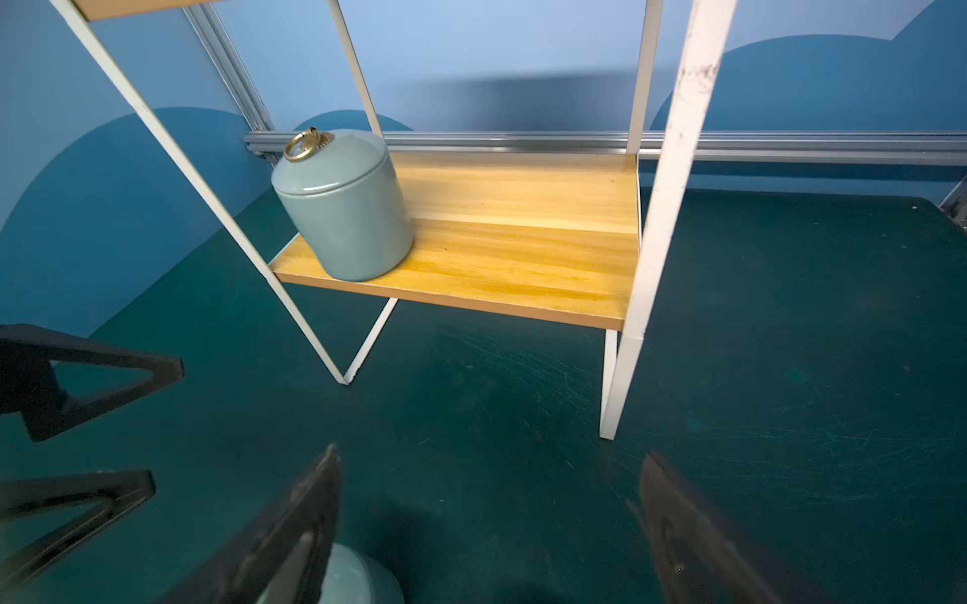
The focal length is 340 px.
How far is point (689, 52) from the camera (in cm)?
11.3
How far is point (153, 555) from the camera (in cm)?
30.8
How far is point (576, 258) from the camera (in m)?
0.249
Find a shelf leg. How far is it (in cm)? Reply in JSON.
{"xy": [710, 19], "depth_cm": 10.5}
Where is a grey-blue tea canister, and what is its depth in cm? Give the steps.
Pixel: (334, 177)
Edges: (296, 226), (395, 175)
Size in pixels = √((395 - 296)² + (226 - 175)²) = 111 px
Actual size ≈ 7.5 cm
Distance from the camera = focal length · actual size / size in pixels = 340 · 7.5 / 111 = 23.0 cm
